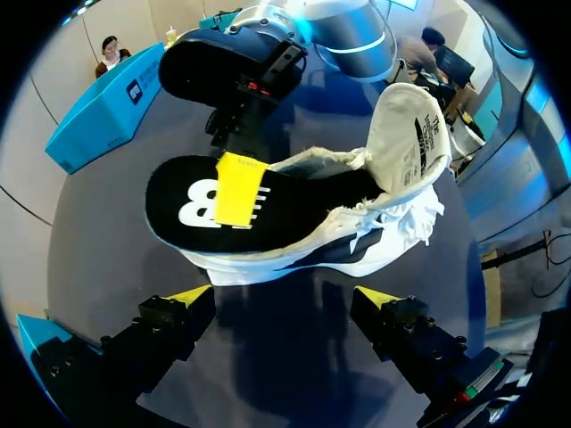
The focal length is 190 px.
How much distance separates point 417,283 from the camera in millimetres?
189

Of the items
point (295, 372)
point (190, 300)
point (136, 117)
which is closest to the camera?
point (190, 300)

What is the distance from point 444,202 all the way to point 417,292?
16.8 centimetres

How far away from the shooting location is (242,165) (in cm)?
9.7

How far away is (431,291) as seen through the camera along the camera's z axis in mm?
184

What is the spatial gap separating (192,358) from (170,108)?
1.510 feet

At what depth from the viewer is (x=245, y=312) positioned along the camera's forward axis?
0.586 feet

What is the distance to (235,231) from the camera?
10.5cm

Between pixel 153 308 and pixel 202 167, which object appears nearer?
pixel 153 308

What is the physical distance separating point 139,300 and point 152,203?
0.189 m

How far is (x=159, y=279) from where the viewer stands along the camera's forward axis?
186mm

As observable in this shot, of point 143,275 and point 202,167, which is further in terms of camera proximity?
point 143,275

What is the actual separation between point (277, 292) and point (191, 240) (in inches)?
4.88

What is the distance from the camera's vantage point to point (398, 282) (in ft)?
0.626

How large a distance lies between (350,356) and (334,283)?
3.60 inches

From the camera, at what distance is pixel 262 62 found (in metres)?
0.102

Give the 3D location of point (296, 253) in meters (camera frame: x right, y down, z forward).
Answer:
(0.008, 0.022, 0.117)

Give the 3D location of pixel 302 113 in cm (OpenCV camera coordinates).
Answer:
(3.2, -18.4, 29.4)

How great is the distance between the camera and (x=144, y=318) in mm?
58

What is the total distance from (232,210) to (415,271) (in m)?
0.231

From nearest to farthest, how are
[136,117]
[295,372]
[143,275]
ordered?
1. [295,372]
2. [143,275]
3. [136,117]

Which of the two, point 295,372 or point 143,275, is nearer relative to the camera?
point 295,372

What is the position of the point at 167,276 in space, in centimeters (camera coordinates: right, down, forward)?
(-14.0, 7.0, 18.8)
